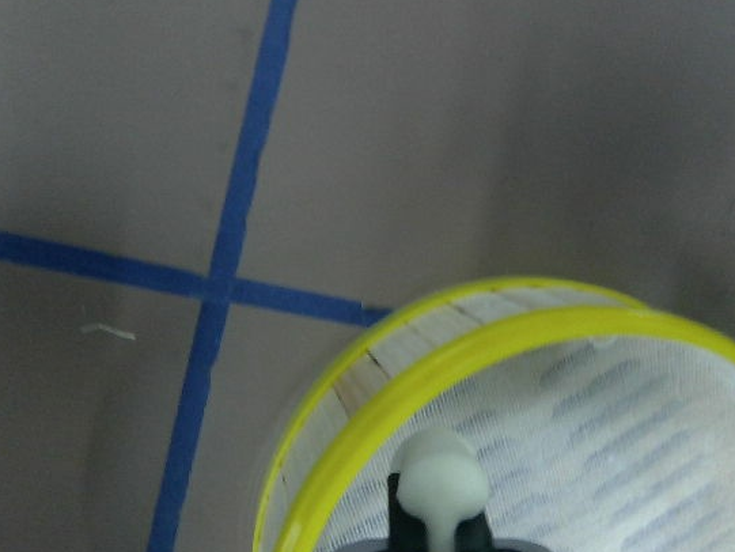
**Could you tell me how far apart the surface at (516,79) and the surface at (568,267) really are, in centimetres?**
8.0

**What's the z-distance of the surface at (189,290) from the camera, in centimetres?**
23.5

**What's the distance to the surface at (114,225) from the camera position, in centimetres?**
22.7

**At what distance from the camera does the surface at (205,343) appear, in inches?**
9.4

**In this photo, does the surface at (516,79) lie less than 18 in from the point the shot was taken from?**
yes

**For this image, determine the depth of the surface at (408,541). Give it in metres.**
0.124

